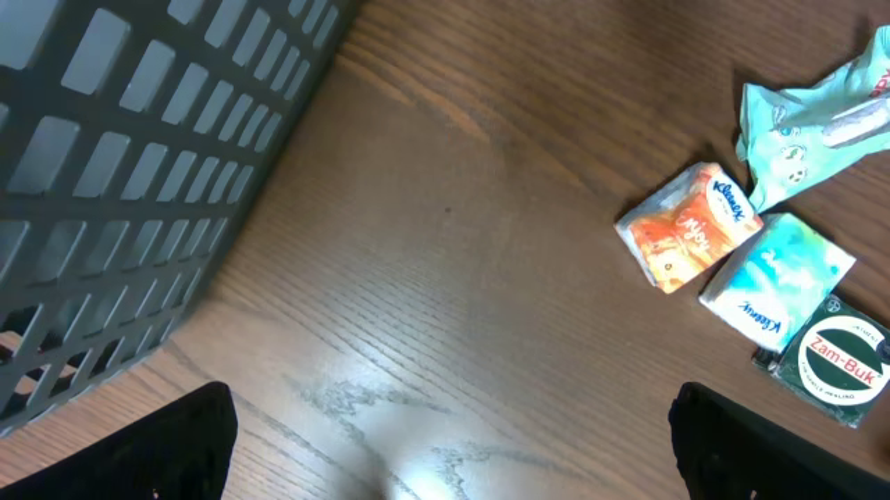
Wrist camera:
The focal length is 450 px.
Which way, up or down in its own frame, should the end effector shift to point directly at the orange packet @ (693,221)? For pointing at the orange packet @ (693,221), the required vertical shift in the gripper frame is down.
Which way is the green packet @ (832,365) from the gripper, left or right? Right, I think.
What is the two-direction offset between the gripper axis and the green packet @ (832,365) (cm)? In the end effector's frame, pointing the fingers straight at the green packet @ (832,365) calls for a shift of 23.9 cm to the right and 11.4 cm down.
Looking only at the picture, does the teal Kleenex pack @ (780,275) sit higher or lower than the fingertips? The teal Kleenex pack @ (780,275) is higher in the picture.
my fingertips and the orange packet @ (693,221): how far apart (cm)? About 23.7 cm straight-line.
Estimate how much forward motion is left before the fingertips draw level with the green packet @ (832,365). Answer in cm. 14.8 cm or so.
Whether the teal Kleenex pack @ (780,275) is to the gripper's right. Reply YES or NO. YES
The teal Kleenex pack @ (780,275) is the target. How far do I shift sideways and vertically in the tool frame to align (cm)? Shift 20.3 cm to the right and 6.1 cm down.
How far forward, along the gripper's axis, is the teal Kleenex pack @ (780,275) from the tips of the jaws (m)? Close to 0.168 m.
